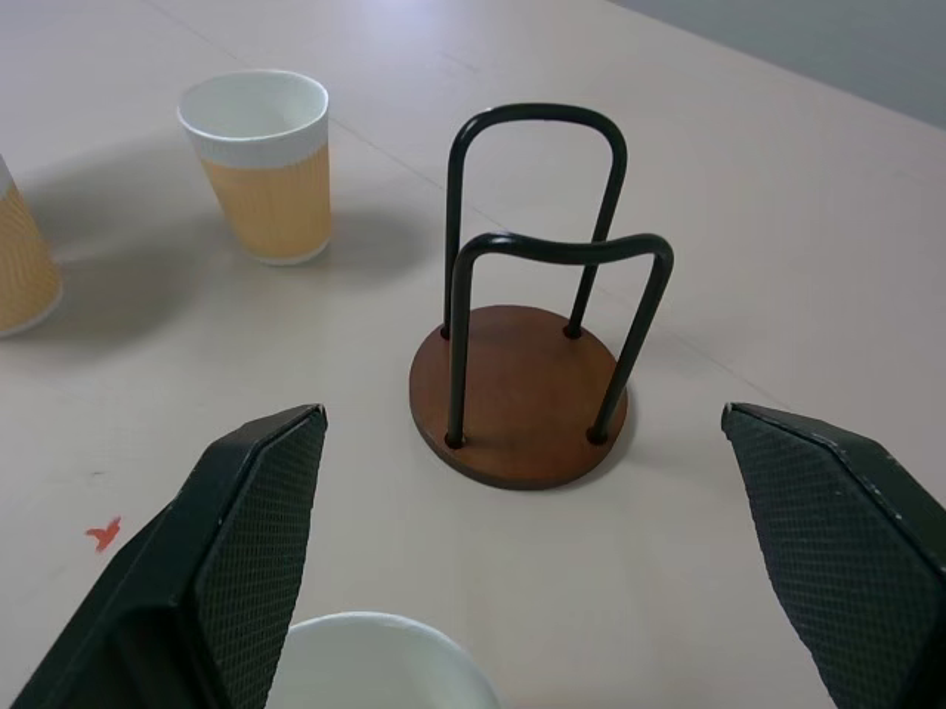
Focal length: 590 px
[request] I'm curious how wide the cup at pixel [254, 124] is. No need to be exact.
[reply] about 0.06 meters
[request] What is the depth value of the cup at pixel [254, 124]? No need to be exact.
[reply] about 0.32 meters
